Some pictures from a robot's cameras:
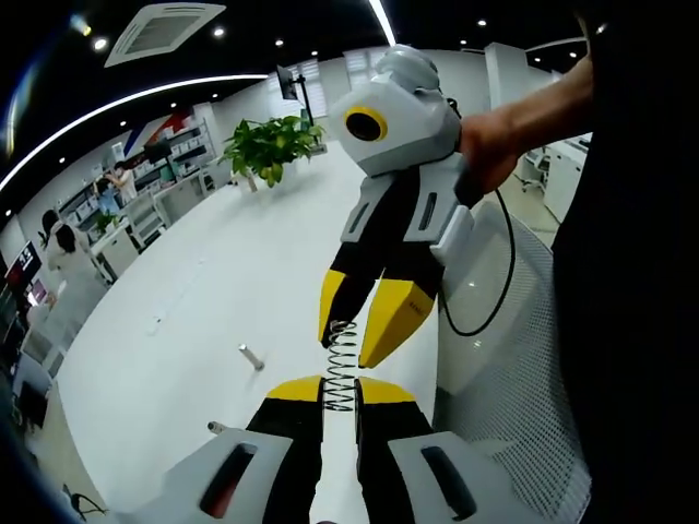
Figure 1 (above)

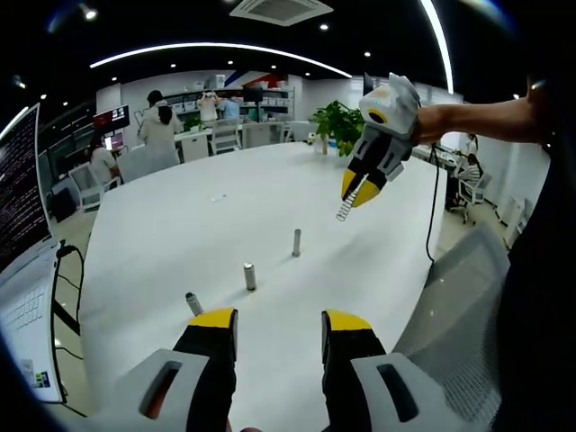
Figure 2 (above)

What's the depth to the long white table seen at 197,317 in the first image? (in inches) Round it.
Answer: 16
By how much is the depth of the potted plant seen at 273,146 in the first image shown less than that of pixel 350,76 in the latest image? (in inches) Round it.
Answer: 158
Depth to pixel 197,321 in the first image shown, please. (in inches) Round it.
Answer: 16
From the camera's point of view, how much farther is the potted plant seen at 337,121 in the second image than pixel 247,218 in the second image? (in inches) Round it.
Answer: 11
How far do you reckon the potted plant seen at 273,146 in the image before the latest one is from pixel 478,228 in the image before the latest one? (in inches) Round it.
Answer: 27
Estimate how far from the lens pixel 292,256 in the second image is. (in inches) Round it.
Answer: 14
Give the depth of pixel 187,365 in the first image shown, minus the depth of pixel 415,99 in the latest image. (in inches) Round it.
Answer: 7
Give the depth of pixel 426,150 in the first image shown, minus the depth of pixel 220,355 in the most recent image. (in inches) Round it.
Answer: 2
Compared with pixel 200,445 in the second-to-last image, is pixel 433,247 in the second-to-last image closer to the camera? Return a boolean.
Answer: True
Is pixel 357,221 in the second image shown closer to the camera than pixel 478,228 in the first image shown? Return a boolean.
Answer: False
